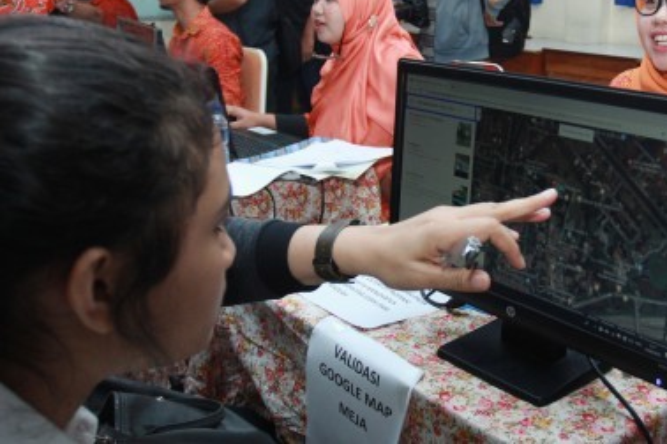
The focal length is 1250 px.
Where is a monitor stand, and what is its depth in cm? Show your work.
Location: (519, 362)
Endpoints: (442, 346), (593, 379)
Apparent span = sqrt((593 - 442)**2 + (379 - 346)**2) = 155 px
True span ~ 19.1 cm
Distance = focal length * true span / apparent span = 1250 * 19.1 / 155 = 154.0 cm
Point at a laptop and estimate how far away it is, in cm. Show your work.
Location: (249, 138)
Endpoints: (207, 67), (269, 152)
Apparent span = sqrt((269 - 207)**2 + (152 - 67)**2) = 105 px
True span ~ 21.0 cm
Distance = focal length * true span / apparent span = 1250 * 21.0 / 105 = 250.0 cm
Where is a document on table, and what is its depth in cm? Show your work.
Location: (371, 302)
Endpoints: (302, 295), (443, 302)
Apparent span = sqrt((443 - 302)**2 + (302 - 295)**2) = 141 px
True span ~ 19.3 cm
Distance = focal length * true span / apparent span = 1250 * 19.3 / 141 = 171.1 cm
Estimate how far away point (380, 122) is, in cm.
285.2
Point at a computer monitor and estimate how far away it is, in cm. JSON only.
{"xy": [590, 229], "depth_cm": 143.5}
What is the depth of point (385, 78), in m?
2.915
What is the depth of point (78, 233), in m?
1.066
